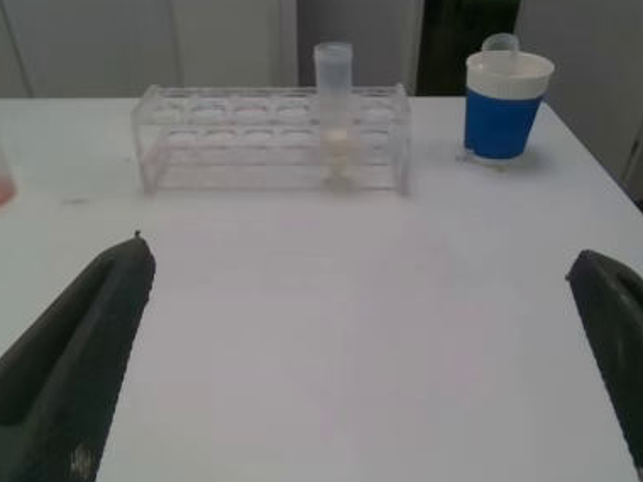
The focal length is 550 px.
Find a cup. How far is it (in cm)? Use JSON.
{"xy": [510, 75], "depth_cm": 50.2}
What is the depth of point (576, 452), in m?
0.287
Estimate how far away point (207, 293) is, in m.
0.389
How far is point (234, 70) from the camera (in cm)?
121.4
